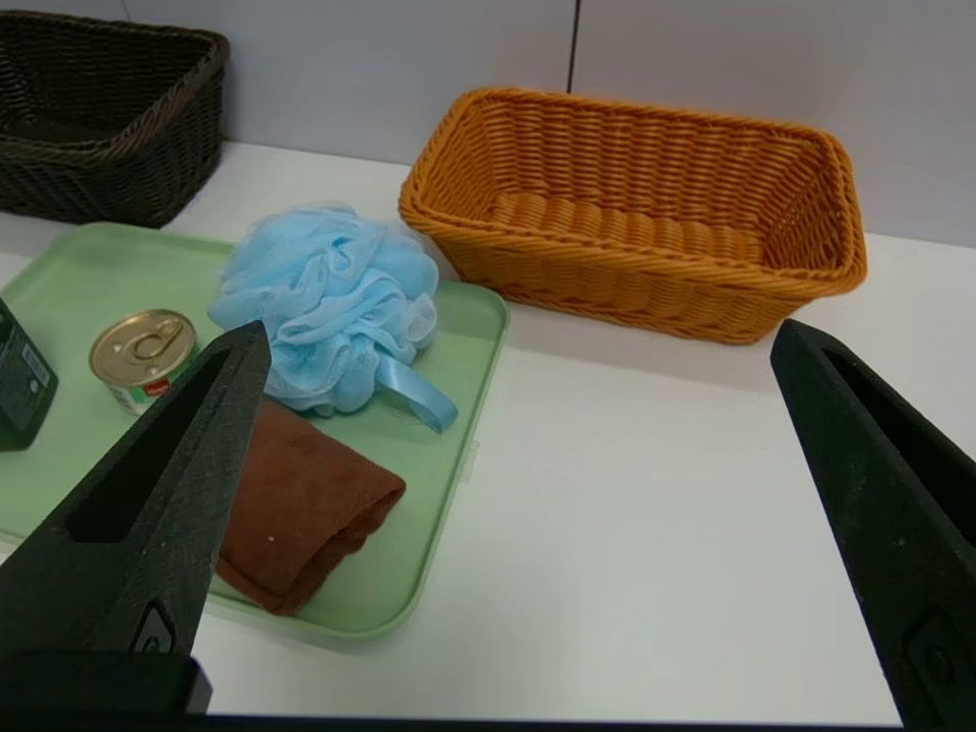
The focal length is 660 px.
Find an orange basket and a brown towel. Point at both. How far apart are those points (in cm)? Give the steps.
Orange basket: at (648, 217), depth ≈ 54.5 cm
Brown towel: at (318, 494), depth ≈ 32.0 cm
Difference in the image plane ≈ 29.1 cm
Depth difference = 54.5 - 32.0 = 22.5 cm
Total distance = √(difference in the image plane² + depth difference²) = √(29.1² + 22.5²) = 36.8 cm
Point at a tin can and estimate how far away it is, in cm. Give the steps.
Location: (142, 352)
Edge pixels: (109, 387), (182, 314)
Size in pixels = √((182 - 109)² + (387 - 314)²) = 103 px
Physical size ≈ 6.5 cm
Depth = focal length × physical size / size in pixels = 660 × 6.5 / 103 = 41.7 cm
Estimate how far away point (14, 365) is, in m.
0.39
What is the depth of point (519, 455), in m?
0.40
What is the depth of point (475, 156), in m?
0.53
